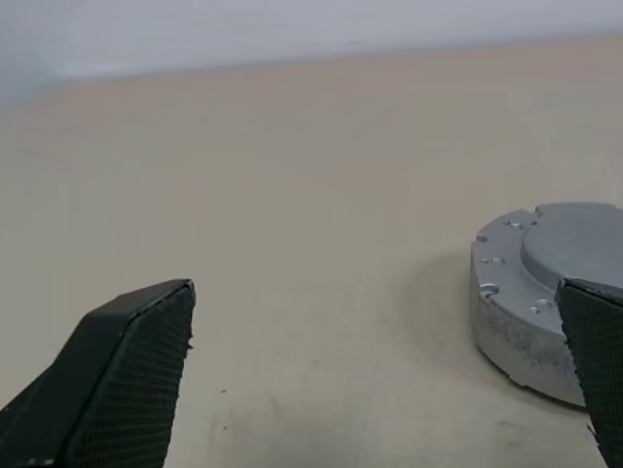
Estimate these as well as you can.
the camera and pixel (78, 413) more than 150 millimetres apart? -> No.
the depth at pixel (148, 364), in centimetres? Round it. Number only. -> 8
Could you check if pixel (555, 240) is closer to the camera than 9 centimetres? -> No.
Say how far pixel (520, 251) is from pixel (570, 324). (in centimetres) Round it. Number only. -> 9
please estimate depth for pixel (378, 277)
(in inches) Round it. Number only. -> 10
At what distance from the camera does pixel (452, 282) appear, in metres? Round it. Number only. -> 0.24
